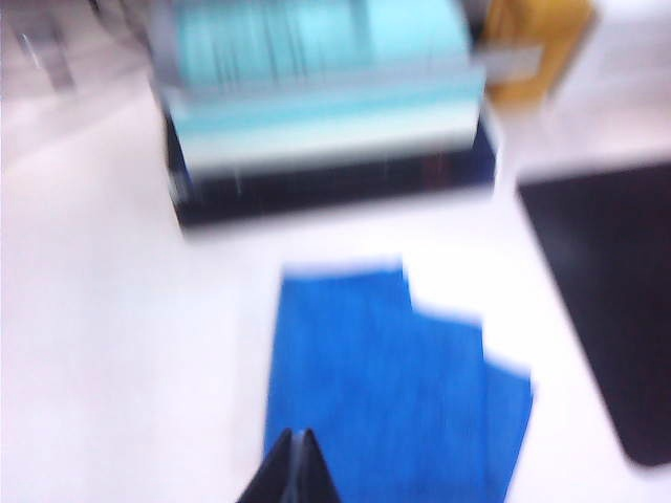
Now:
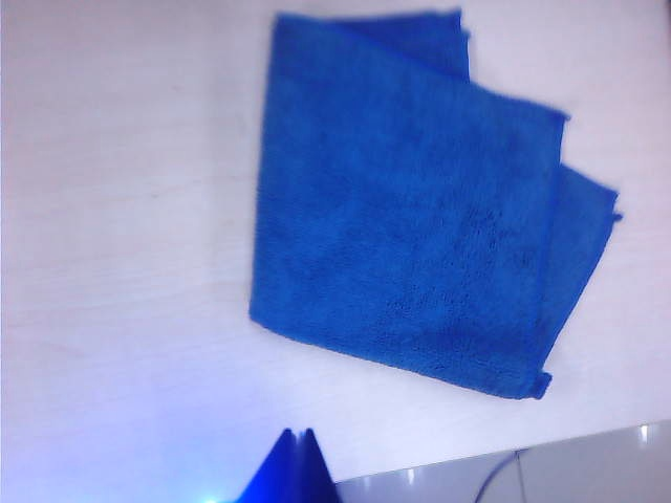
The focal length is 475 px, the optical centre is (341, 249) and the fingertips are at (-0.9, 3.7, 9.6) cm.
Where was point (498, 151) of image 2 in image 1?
[437, 354]
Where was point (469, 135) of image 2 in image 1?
[415, 344]
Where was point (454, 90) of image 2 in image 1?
[402, 316]
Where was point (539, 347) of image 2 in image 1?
[494, 495]
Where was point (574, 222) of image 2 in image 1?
[502, 401]
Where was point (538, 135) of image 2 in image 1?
[464, 343]
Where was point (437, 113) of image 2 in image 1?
[393, 331]
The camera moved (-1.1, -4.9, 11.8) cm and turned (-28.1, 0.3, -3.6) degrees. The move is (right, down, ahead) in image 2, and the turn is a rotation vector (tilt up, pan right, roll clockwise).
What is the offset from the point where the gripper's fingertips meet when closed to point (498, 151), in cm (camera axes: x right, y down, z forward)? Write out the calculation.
Match in image 1: (437, 354)
Lens distortion: small
Corrected for the turn = (437, 354) rotated by (28.1, -0.3, 3.6) degrees = (436, 122)
Shift in x = 436 - 498 = -62 px
Pixels from centre = 436 - 341 = 95 px
Depth = (focal length × move right - pixels from centre × move ahead) / shift = (475 × (-1.1) - 95 × 11.8) / (-62) = (-522.5 - 1121) / (-62) = -1643.5 / (-62) = 26.5 cm
Right of the camera = (x - centre x) × depth / focal length = (498 - 341) × 26.5 / 475 = 8.8 cm
Down from the camera = (y - centre y) × depth / focal length = (151 - 249) × 26.5 / 475 = -5.5 cm
From the fingertips = (right, down, depth) - fingertips = (8.8, -5.5, 26.5) - (-0.9, 3.7, 9.6) = (9.7, -9.2, 16.9) cm
Between the fingers? no
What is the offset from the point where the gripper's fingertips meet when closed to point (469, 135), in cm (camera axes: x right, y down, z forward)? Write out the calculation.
Match in image 1: (415, 344)
Lens distortion: small
Corrected for the turn = (415, 344) rotated by (28.1, -0.3, 3.6) degrees = (415, 110)
Shift in x = 415 - 469 = -54 px
Pixels from centre = 415 - 341 = 74 px
Depth = (focal length × move right - pixels from centre × move ahead) / shift = (475 × (-1.1) - 74 × 11.8) / (-54) = (-522.5 - 873.2) / (-54) = -1395.7 / (-54) = 25.8 cm
Right of the camera = (x - centre x) × depth / focal length = (469 - 341) × 25.8 / 475 = 7.0 cm
Down from the camera = (y - centre y) × depth / focal length = (135 - 249) × 25.8 / 475 = -6.2 cm
From the fingertips = (right, down, depth) - fingertips = (7.0, -6.2, 25.8) - (-0.9, 3.7, 9.6) = (7.9, -9.9, 16.2) cm
Between the fingers? no
